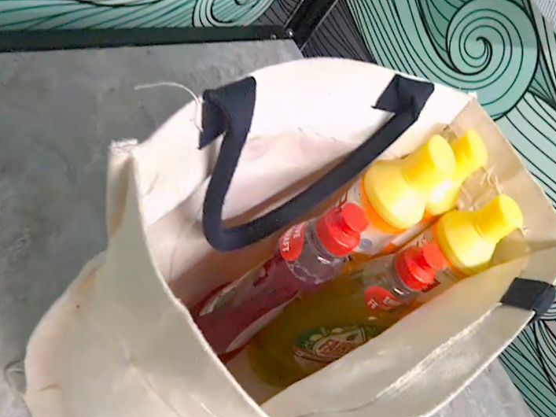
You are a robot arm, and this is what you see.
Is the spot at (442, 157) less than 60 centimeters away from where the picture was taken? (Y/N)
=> Y
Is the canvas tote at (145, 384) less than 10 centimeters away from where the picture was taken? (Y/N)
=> N
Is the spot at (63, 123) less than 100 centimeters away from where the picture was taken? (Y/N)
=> Y
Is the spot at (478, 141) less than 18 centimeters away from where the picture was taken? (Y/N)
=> N
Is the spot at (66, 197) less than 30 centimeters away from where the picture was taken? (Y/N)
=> N
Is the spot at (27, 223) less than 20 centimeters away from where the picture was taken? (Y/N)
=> N
